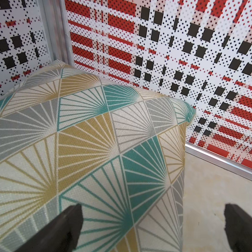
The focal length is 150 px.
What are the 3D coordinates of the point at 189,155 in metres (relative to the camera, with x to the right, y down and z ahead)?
(0.186, 0.081, 0.421)

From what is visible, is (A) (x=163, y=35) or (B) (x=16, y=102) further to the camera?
(A) (x=163, y=35)

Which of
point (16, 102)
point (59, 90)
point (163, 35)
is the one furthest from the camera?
point (163, 35)

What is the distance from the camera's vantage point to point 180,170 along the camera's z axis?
0.240 m

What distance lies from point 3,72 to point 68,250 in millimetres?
416

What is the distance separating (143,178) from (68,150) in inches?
3.76

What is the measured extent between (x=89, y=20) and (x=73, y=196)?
1.289ft

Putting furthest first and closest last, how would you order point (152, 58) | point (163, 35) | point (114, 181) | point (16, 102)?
point (152, 58) > point (163, 35) > point (16, 102) > point (114, 181)

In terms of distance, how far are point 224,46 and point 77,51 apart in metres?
0.391

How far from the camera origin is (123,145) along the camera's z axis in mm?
211

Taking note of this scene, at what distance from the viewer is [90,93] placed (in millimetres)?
275

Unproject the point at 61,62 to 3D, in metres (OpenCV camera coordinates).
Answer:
(-0.170, -0.162, 0.453)

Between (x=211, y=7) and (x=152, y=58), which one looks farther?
(x=152, y=58)

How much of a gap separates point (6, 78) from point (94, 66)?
0.205 metres

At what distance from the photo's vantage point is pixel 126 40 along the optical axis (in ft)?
1.277

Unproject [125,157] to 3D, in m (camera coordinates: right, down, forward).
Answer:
(0.001, 0.038, 0.200)

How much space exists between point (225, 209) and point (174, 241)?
0.364ft

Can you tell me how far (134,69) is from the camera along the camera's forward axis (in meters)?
0.428

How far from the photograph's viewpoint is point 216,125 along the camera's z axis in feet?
1.360

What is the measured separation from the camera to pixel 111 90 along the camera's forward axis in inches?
11.39

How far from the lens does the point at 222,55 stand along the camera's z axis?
305 mm

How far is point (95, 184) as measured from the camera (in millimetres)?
174

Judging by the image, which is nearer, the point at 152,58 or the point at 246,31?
the point at 246,31
